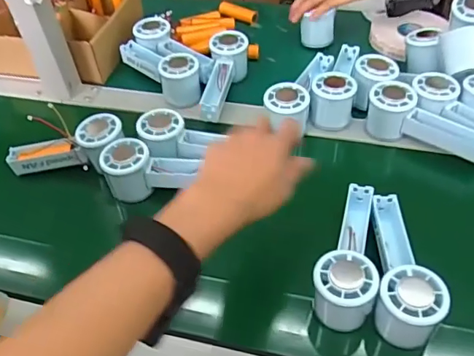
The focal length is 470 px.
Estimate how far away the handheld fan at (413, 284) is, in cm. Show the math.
Opposite edges: (395, 194), (398, 347)
True span ≈ 15.1 cm
Span in the image = √((398 − 395)² + (347 − 194)²) = 153 px
Depth = focal length × true span ÷ span in the image = 470 × 15.1 ÷ 153 = 46.4 cm
